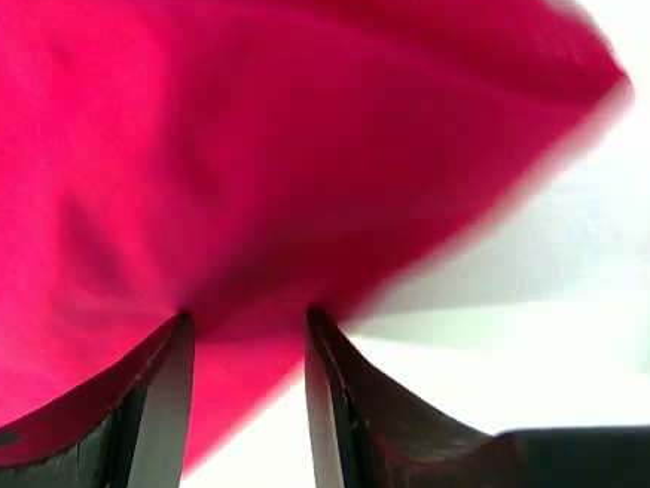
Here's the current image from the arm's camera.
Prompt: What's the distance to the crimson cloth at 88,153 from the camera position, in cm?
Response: It's 11.9 centimetres away.

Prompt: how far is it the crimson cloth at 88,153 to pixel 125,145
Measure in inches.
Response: roughly 0.4 inches

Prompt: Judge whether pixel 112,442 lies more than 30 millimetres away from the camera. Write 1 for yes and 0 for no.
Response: 1

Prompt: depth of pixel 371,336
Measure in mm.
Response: About 155 millimetres from the camera.

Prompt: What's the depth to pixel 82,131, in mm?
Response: Pixel 82,131 sits about 116 millimetres away.

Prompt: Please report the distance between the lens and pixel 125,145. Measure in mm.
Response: About 116 millimetres.

